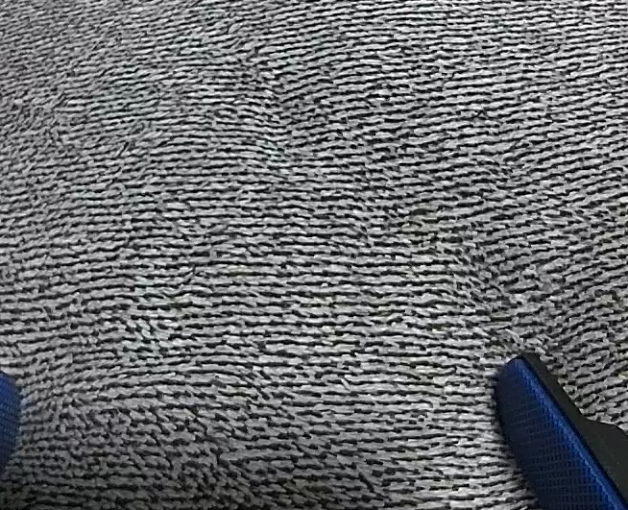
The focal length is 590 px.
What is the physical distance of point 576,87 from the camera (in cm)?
12.4

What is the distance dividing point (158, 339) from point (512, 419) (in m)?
0.063

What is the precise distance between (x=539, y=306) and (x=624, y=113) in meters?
0.054

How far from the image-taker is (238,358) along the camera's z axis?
0.331 ft

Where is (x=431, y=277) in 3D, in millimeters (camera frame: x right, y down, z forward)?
(21, 4, 106)

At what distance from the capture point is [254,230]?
11.2 cm

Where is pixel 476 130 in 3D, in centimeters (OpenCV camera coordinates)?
(3.5, -2.6, 12.0)

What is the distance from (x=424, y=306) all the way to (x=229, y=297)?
0.115ft

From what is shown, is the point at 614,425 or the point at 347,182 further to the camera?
the point at 347,182

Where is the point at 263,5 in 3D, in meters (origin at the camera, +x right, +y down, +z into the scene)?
(-0.012, -0.064, 0.142)

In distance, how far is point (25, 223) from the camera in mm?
116

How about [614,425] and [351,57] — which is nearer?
[614,425]

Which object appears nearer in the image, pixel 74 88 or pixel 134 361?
pixel 134 361

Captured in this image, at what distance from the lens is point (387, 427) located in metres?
0.095

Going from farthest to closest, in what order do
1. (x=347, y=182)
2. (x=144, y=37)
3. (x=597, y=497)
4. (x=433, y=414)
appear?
1. (x=144, y=37)
2. (x=347, y=182)
3. (x=433, y=414)
4. (x=597, y=497)

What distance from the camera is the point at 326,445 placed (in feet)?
0.308

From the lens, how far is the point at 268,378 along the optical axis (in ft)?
0.325

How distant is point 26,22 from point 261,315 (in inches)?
4.54

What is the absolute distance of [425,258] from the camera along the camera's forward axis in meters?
0.108

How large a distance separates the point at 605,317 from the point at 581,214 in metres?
0.022

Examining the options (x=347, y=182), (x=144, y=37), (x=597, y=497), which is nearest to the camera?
(x=597, y=497)

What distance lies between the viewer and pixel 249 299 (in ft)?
0.348

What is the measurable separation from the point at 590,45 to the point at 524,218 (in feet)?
0.186
